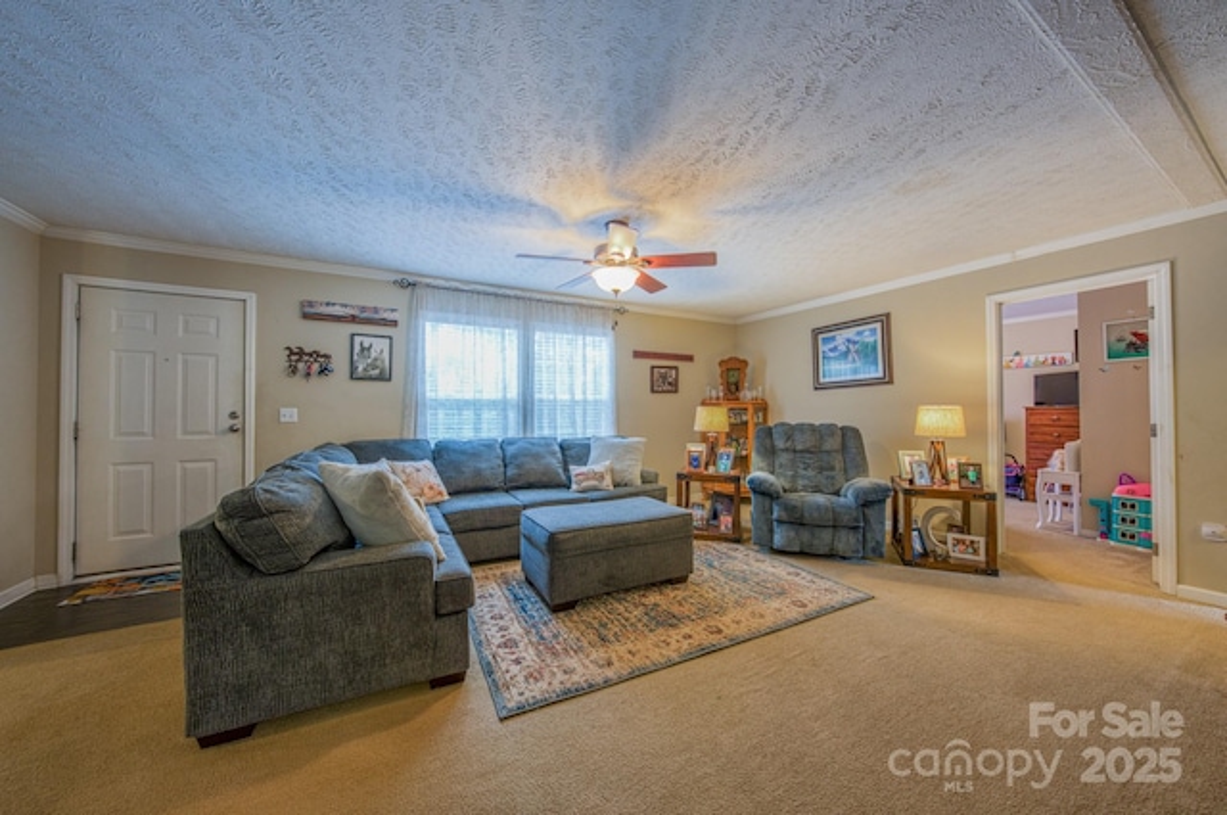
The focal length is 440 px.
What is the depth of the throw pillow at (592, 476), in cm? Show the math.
Endpoints: (570, 476), (613, 476)
Actual size: about 38.5 cm
Size in the image = 613 - 570 = 43 px
Distance = focal length * actual size / size in the image = 440 * 38.5 / 43 = 394.0 cm
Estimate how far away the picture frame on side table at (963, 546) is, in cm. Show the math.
Endpoints: (946, 548), (986, 548)
Actual size: about 28.7 cm
Size in the image = 986 - 946 = 40 px
Distance = focal length * actual size / size in the image = 440 * 28.7 / 40 = 315.7 cm
